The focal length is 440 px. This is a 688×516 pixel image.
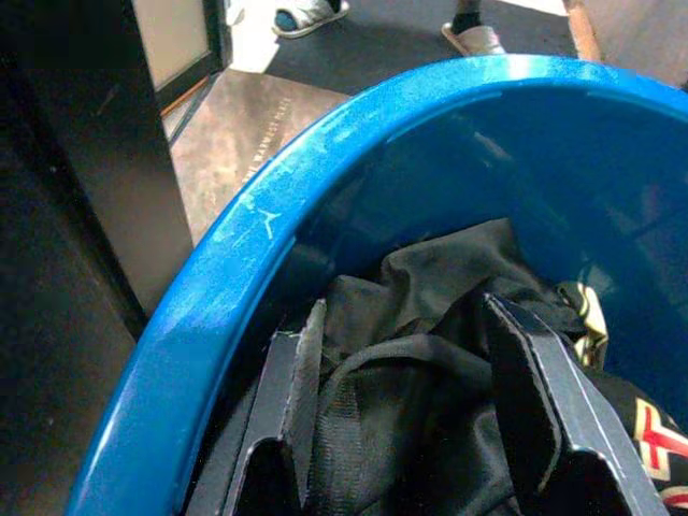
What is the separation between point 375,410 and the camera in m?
0.119

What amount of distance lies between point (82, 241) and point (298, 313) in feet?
0.645

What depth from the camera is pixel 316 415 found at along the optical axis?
95mm

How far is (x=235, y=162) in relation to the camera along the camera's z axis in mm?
847

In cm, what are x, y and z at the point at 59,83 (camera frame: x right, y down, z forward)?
(-12.9, -7.9, 19.6)

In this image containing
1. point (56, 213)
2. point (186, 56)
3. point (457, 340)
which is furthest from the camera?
point (186, 56)

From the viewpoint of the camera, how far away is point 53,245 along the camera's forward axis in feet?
0.699

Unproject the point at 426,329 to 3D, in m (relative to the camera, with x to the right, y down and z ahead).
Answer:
(0.030, 0.027, 0.167)

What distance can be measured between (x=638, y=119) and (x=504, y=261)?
0.240 feet

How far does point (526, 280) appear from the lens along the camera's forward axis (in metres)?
0.188

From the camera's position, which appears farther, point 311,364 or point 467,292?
point 467,292

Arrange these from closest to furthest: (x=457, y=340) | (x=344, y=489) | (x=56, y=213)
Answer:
1. (x=344, y=489)
2. (x=457, y=340)
3. (x=56, y=213)

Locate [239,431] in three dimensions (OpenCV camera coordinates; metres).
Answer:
(-0.018, 0.028, 0.071)

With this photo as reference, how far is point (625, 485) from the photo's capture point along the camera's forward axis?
6.2 centimetres

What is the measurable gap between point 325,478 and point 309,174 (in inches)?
2.73

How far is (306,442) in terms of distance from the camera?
7.8cm

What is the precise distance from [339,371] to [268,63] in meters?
1.061

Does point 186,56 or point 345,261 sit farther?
point 186,56

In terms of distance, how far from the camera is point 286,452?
68mm

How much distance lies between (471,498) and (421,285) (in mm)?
85

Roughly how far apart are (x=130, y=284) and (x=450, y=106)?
0.924 feet

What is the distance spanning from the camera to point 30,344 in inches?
8.45

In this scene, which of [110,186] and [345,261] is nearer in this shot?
[345,261]
